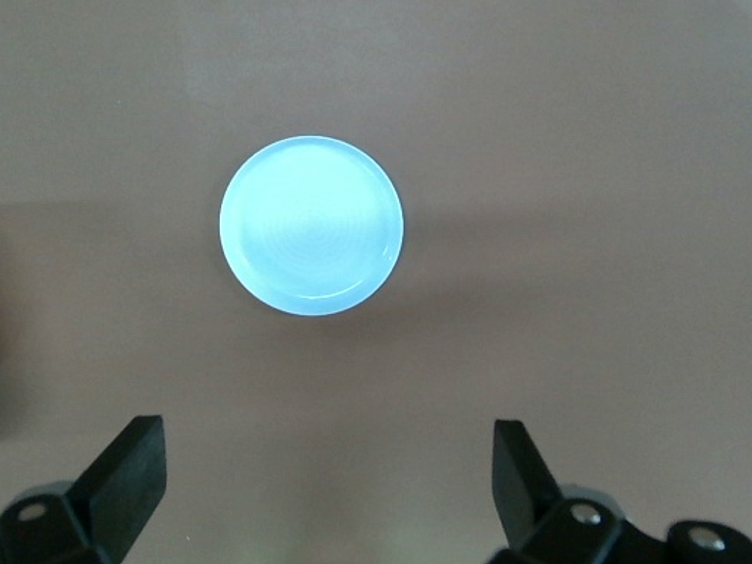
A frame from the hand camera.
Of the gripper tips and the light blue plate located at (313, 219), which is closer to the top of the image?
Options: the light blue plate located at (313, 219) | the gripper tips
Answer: the light blue plate located at (313, 219)
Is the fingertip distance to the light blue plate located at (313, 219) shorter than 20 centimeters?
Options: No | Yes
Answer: No
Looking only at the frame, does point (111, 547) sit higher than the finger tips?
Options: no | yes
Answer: no
